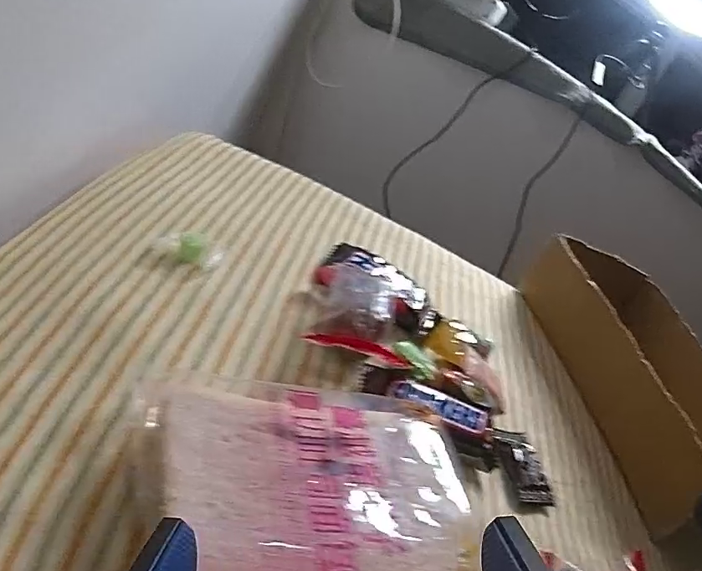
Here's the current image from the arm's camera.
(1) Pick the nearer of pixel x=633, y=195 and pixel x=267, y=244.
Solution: pixel x=267, y=244
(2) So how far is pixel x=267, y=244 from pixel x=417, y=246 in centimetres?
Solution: 13.7
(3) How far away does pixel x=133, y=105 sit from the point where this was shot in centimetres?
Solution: 33.7
